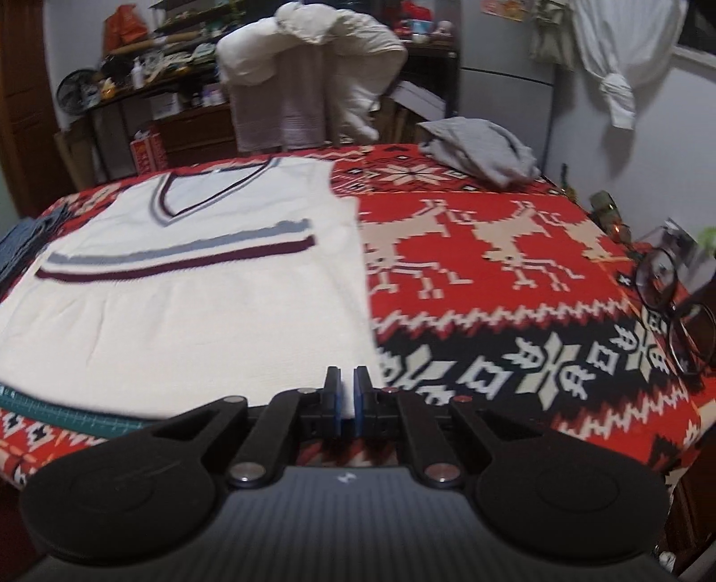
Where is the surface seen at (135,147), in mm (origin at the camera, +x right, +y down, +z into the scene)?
(-1324, -929, 1642)

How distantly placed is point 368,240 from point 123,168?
8.401 feet

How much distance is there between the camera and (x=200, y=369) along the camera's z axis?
0.182 meters

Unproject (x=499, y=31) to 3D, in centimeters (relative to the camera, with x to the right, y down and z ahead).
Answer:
(68.6, -117.0, 100.8)

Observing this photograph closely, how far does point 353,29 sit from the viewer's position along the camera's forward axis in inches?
26.29

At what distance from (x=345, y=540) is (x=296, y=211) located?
31.1cm

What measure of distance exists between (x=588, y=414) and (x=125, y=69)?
2.306 metres

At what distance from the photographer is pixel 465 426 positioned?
0.074 meters

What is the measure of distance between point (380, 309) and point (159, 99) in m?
1.947

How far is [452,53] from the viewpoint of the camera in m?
1.147

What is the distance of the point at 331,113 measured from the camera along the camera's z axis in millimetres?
869

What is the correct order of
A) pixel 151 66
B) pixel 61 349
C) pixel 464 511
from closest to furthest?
pixel 464 511
pixel 61 349
pixel 151 66

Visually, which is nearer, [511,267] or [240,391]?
[240,391]

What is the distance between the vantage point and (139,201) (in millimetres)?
407

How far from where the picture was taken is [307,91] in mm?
798

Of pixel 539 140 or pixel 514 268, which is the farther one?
pixel 539 140

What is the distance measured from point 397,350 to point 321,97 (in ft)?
2.855

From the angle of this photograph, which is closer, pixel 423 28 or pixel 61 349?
pixel 61 349

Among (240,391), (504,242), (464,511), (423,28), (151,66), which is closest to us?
(464,511)

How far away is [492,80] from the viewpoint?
1.180 meters

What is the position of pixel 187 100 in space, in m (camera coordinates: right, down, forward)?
(-0.896, -1.102, 1.502)

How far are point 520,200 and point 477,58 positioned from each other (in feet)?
4.152

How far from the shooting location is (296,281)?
9.44 inches
